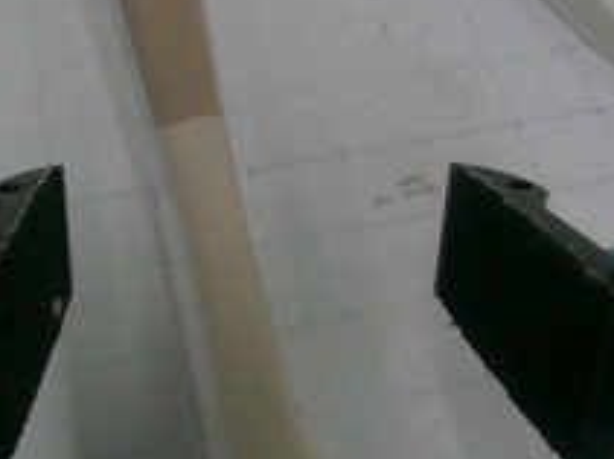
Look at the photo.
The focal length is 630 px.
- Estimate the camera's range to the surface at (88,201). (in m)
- ~0.146 m.
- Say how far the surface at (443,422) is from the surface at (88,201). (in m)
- ~0.093 m.
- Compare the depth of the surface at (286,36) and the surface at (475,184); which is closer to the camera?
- The surface at (475,184).
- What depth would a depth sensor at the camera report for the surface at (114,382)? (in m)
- ~0.134 m.
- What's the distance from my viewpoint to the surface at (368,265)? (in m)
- ~0.154 m.
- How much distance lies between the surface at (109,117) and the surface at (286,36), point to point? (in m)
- ~0.054 m.
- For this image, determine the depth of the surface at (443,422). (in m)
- ~0.145 m.
